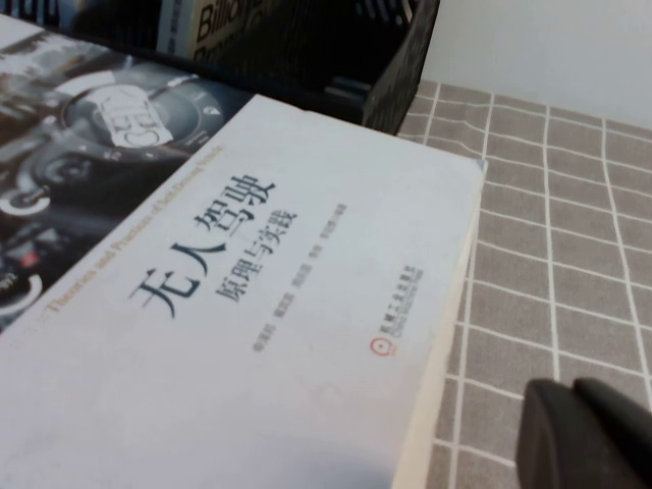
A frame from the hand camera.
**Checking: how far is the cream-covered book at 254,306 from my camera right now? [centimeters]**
17.6 centimeters.

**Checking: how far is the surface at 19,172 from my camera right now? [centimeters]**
20.6 centimeters.

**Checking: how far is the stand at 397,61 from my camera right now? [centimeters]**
35.3 centimeters.

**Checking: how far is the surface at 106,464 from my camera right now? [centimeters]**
13.5 centimeters.

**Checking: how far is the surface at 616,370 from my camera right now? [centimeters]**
32.5 centimeters.

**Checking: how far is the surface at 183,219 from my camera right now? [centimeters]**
20.0 centimeters.

